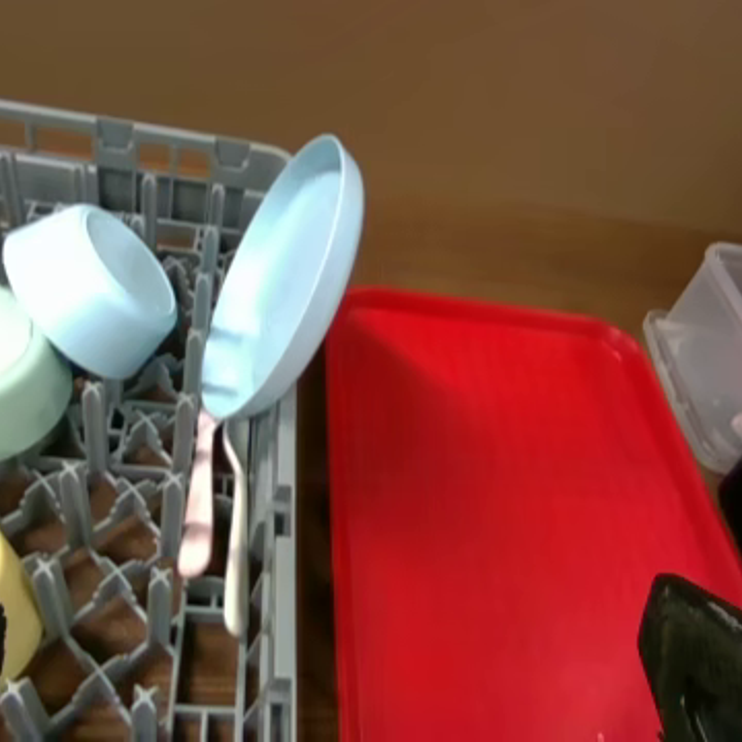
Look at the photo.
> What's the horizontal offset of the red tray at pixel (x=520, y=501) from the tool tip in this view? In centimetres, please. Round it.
right: 14
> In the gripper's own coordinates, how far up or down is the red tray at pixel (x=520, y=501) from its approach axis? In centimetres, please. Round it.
down: 23
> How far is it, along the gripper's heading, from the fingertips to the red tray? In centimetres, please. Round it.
33
